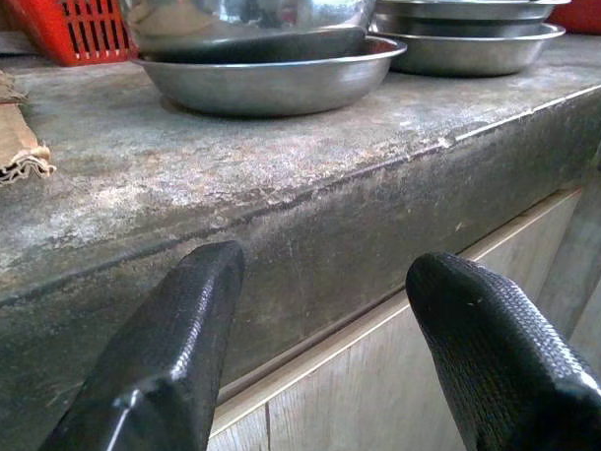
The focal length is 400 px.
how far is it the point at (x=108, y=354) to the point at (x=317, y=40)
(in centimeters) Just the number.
18.7

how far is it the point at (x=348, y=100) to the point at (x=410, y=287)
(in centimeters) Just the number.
14.7

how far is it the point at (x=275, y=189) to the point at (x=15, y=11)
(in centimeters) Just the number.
39.6

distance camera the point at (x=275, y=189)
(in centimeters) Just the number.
14.2

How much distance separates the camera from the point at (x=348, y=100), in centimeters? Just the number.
22.2

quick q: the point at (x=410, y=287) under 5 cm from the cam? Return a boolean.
false

